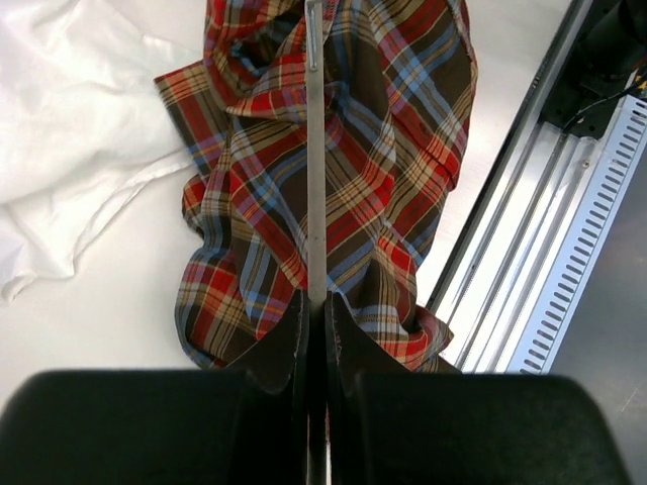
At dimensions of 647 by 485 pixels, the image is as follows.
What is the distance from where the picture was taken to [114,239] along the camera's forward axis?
409 mm

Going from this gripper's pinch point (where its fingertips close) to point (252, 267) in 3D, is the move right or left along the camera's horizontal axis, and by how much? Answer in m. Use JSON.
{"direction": "left", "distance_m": 0.062}

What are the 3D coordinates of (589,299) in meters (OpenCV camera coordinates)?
(0.279, 0.056, 0.411)

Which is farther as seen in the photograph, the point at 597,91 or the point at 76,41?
the point at 597,91

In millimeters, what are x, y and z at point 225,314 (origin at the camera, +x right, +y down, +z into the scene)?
(-94, 65, 374)

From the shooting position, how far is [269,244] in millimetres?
350

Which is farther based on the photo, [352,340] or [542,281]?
[542,281]

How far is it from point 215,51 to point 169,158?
0.402ft

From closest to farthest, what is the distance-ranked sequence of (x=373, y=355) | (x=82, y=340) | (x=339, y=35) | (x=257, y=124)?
(x=373, y=355) < (x=339, y=35) < (x=257, y=124) < (x=82, y=340)

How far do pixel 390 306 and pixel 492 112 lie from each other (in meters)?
0.280

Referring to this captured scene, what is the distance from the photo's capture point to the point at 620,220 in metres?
0.425

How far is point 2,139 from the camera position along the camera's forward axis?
0.341 meters

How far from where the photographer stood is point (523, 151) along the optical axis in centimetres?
43.2

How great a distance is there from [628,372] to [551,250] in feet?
0.484

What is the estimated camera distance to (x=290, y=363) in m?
0.078

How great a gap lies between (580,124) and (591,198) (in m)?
0.082

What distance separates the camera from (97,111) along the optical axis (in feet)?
1.173

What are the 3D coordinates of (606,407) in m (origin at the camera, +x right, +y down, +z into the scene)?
(0.288, 0.166, 0.399)

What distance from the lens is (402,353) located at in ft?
0.970

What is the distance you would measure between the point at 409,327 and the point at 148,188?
0.994ft

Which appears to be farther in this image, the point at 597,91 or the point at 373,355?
the point at 597,91

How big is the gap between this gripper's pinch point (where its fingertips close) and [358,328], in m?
0.049

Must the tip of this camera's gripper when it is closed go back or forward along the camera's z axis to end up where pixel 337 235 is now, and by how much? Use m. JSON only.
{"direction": "forward", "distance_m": 0.166}

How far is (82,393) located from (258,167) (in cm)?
34.5

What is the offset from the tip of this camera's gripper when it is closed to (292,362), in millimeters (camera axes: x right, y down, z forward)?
(-5, 4, -71)

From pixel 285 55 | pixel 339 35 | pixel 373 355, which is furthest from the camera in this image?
pixel 285 55

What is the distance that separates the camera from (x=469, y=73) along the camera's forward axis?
0.372 m
